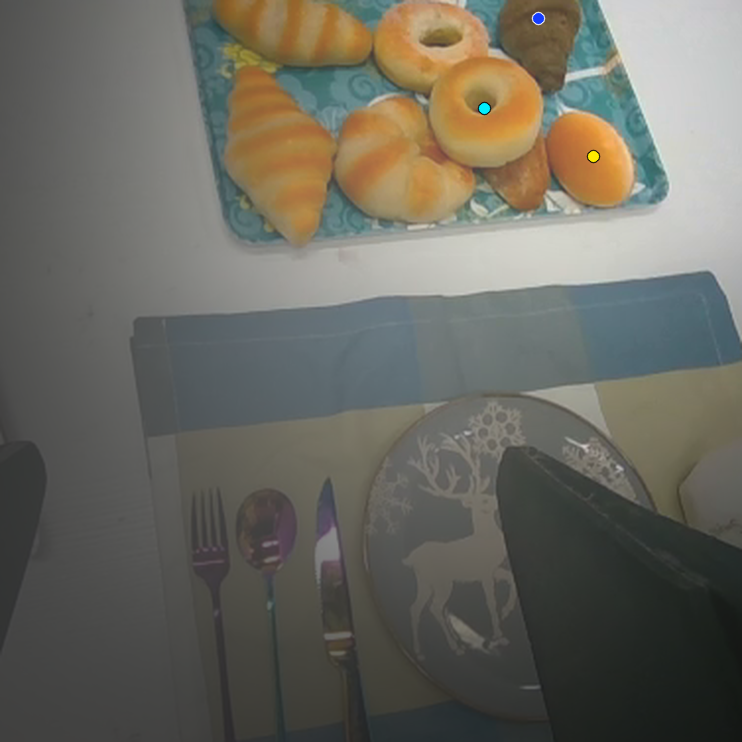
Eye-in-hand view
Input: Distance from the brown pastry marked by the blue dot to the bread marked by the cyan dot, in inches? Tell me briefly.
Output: approx 4.9 inches
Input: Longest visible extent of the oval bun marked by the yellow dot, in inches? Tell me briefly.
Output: Looks like 3.3 inches.
